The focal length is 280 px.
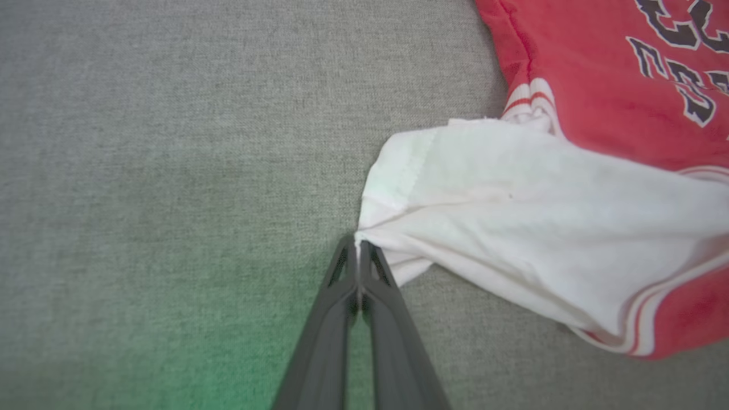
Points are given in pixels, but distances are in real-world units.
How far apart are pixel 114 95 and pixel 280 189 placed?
7.9 cm

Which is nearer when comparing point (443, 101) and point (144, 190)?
point (144, 190)

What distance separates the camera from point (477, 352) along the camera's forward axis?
94 millimetres

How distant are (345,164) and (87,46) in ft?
0.408

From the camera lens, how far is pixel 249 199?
0.330 feet

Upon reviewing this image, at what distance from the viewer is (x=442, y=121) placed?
116 millimetres

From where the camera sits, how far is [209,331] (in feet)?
0.291

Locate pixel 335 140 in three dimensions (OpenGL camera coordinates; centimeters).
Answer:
(-1.1, 2.2, -11.0)

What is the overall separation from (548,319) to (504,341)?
0.018m

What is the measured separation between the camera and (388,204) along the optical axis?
0.336 ft

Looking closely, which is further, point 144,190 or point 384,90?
point 384,90

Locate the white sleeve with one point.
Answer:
(512, 199)

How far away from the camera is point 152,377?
0.274ft

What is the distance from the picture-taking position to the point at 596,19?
0.149 meters

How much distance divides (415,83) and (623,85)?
10.4cm

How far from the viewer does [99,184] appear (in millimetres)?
97

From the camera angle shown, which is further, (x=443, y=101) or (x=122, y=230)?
(x=443, y=101)

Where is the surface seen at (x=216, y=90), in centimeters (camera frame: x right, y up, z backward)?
(-5.9, 4.3, -11.2)
